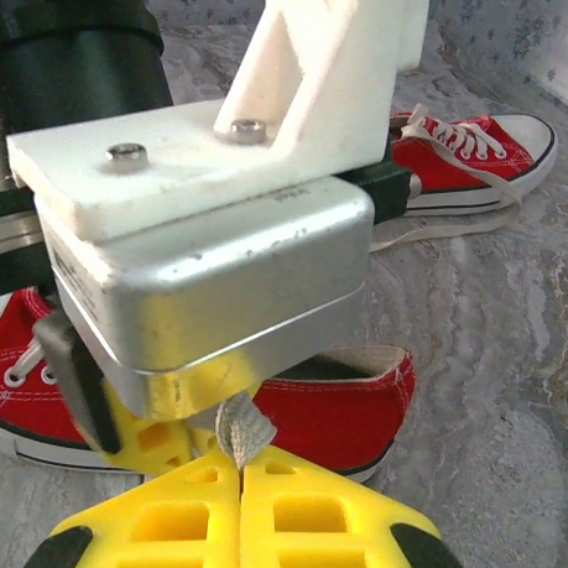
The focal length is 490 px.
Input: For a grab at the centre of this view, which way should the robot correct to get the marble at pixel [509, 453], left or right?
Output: right
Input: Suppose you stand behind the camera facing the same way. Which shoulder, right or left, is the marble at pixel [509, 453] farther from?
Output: left
